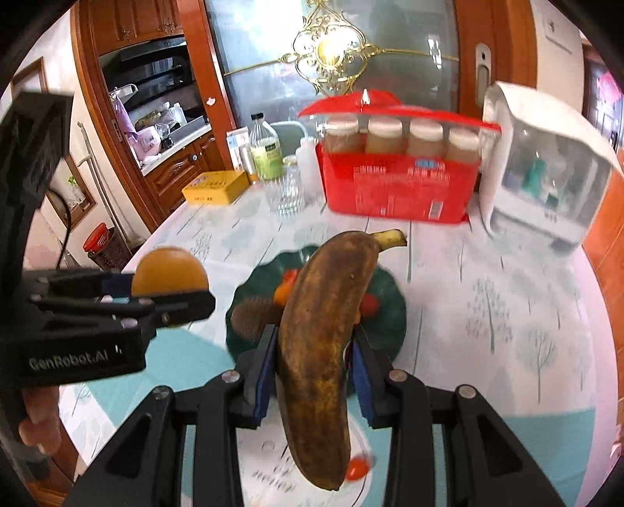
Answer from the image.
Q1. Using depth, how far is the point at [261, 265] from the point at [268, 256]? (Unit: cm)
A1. ~5.4 cm

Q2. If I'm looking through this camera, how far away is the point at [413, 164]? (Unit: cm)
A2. 32.6 cm.

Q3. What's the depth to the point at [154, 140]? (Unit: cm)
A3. 106.6 cm or so.

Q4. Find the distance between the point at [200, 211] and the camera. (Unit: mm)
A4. It's 573 mm away.

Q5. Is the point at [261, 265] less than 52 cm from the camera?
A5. yep

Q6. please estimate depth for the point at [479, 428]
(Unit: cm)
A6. Roughly 4.9 cm from the viewpoint.

